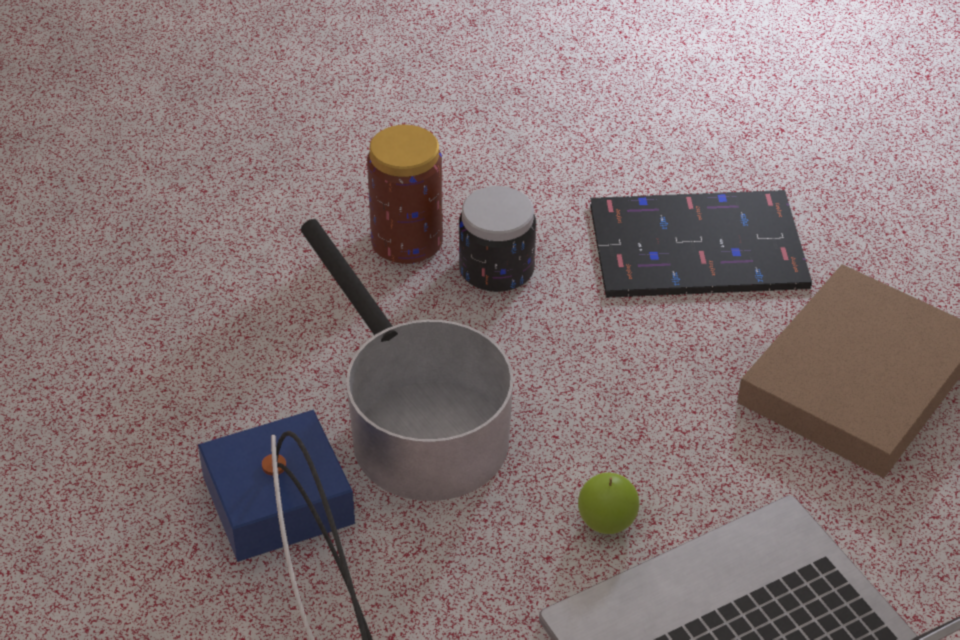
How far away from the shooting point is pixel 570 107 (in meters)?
2.22

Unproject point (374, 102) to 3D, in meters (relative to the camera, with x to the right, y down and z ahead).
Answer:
(-0.137, -0.281, 2.229)

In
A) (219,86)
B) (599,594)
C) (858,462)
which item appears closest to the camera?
(599,594)

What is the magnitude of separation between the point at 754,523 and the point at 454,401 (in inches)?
13.69

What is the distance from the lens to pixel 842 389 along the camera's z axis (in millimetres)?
1822

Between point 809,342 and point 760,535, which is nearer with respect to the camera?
point 760,535

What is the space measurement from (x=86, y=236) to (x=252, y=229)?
19.6 cm

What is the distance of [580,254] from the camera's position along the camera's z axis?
2026 mm

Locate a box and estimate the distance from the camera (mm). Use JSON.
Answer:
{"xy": [857, 370], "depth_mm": 1842}

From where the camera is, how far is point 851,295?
6.310 feet

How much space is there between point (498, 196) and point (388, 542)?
44.5 centimetres

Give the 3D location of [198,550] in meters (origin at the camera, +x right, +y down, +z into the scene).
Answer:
(-0.280, 0.229, 1.714)

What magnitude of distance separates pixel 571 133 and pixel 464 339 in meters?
0.47

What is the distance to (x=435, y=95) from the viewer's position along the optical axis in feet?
7.35

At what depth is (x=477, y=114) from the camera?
2213mm

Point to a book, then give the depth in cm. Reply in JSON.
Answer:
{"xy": [698, 244], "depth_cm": 202.3}

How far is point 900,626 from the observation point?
1640 mm

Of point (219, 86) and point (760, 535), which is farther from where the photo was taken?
point (219, 86)

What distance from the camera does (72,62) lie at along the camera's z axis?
2.29 meters
